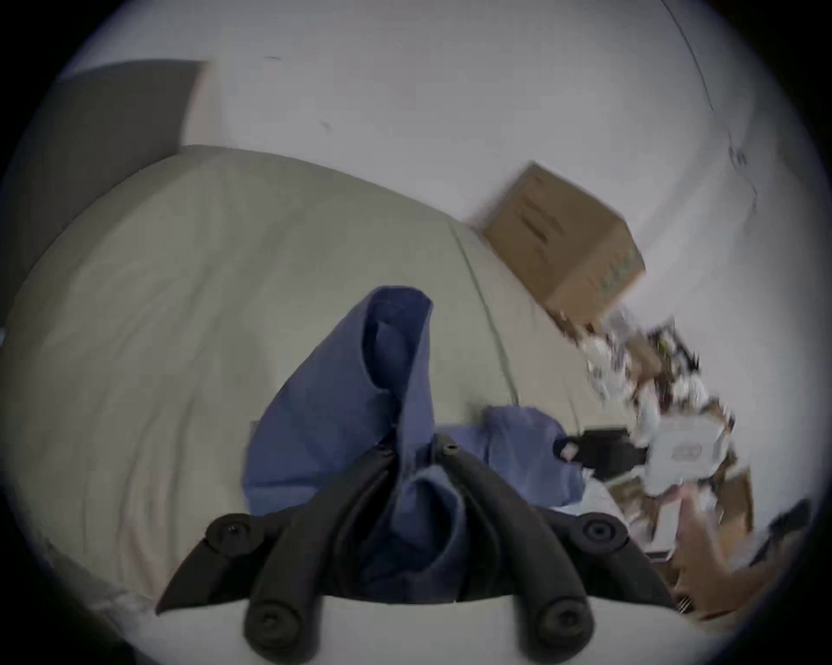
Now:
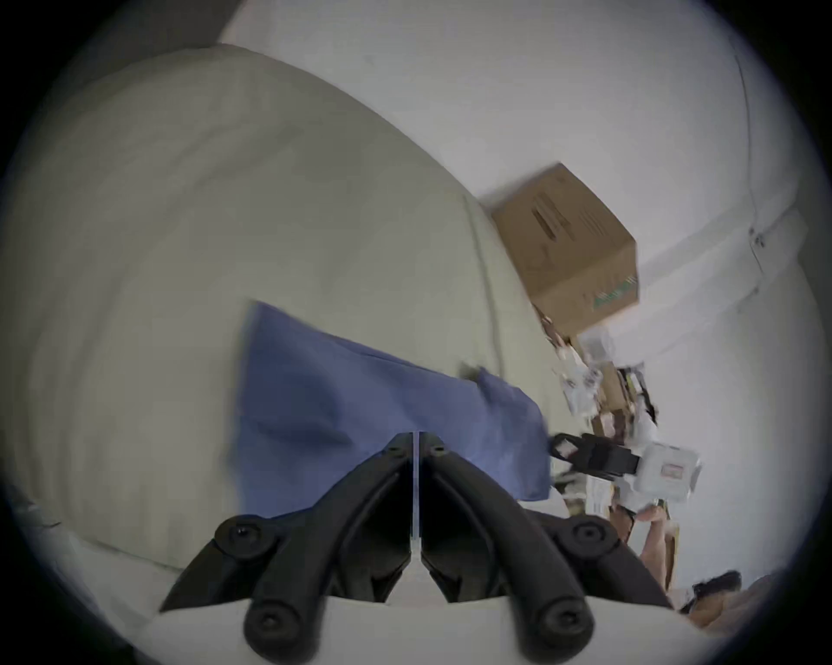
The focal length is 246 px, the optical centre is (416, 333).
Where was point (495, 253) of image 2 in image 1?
[491, 274]
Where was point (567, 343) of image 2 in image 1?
[589, 331]
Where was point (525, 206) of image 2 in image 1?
[512, 215]
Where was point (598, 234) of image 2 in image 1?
[586, 218]
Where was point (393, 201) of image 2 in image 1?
[373, 272]
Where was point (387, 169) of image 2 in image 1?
[361, 237]
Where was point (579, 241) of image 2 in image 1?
[570, 232]
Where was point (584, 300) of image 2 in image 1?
[592, 288]
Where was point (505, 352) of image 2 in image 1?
[516, 378]
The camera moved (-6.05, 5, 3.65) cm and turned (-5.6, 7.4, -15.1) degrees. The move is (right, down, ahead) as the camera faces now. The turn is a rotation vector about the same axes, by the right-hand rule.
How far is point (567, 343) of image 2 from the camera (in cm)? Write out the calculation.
In image 1: (589, 331)
Lens distortion: too large to triangulate
Depth: about 118.9 cm
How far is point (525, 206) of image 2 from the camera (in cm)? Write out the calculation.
In image 1: (512, 215)
Lens distortion: too large to triangulate
Depth: about 107.7 cm
